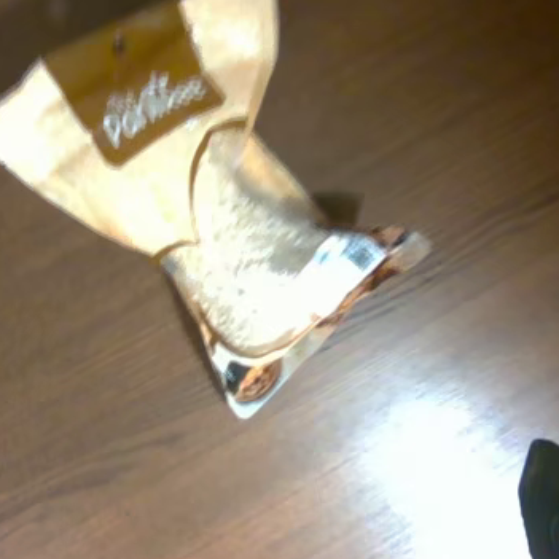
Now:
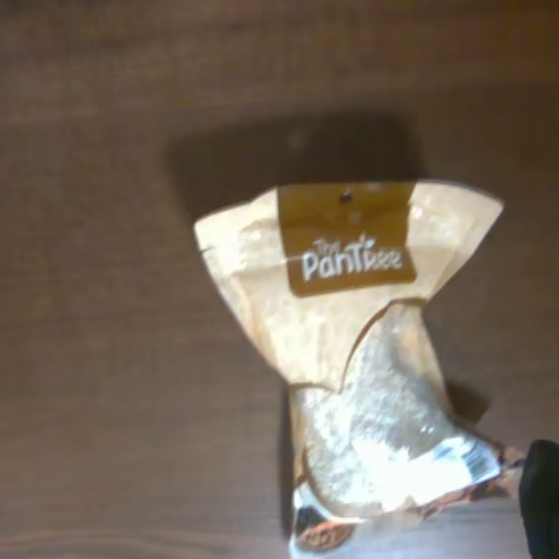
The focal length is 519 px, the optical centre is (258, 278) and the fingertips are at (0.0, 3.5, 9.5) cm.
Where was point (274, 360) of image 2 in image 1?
[129, 241]
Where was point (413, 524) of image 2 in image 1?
[330, 336]
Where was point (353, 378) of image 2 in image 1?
[214, 225]
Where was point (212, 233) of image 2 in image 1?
[3, 137]
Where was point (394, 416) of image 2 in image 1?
[269, 245]
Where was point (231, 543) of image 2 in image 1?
[177, 429]
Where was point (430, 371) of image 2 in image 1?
[292, 192]
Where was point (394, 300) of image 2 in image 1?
[210, 129]
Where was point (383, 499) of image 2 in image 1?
[291, 325]
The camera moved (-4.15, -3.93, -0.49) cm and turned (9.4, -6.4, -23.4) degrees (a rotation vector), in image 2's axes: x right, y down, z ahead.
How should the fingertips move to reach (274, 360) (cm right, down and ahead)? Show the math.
Match in image 1: (129, 241)
Lens distortion: small
Without the rotation = (129, 241) rotated by (-9.4, 6.4, 23.4) degrees = (196, 288)
Shift in x = 196 − 274 = -78 px
Pixels from centre = 196 − 258 = -62 px
Depth = (focal length × move right − pixels from centre × move ahead) ÷ shift = (519 × (-4.15) − (-62) × (-0.49)) ÷ (-78) = (-2153.85 − 30.38) ÷ (-78) = -2184.23 ÷ (-78) = 28.0 cm
Right of the camera = (x − centre x) × depth ÷ focal length = (274 − 258) × 28.0 ÷ 519 = 0.9 cm
Down from the camera = (y − centre y) × depth ÷ focal length = (360 − 278) × 28.0 ÷ 519 = 4.4 cm
Offset = (right, down, depth) − fingertips = (0.9, 4.4, 28.0) − (0.0, 3.5, 9.5) = (0.9, 0.9, 18.5) cm
Between the fingers? no
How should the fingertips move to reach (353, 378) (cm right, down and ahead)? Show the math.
Match in image 1: (214, 225)
Lens distortion: small
Without the rotation = (214, 225) rotated by (-9.4, 6.4, 23.4) degrees = (278, 307)
Shift in x = 278 − 353 = -75 px
Pixels from centre = 278 − 258 = 20 px
Depth = (focal length × move right − pixels from centre × move ahead) ÷ shift = (519 × (-4.15) − 20 × (-0.49)) ÷ (-75) = (-2153.85 − (-9.8)) ÷ (-75) = -2144.05 ÷ (-75) = 28.6 cm
Right of the camera = (x − centre x) × depth ÷ focal length = (353 − 258) × 28.6 ÷ 519 = 5.2 cm
Down from the camera = (y − centre y) × depth ÷ focal length = (378 − 278) × 28.6 ÷ 519 = 5.5 cm
Offset = (right, down, depth) − fingertips = (5.2, 5.5, 28.6) − (0.0, 3.5, 9.5) = (5.2, 2.0, 19.1) cm
Between the fingers? no
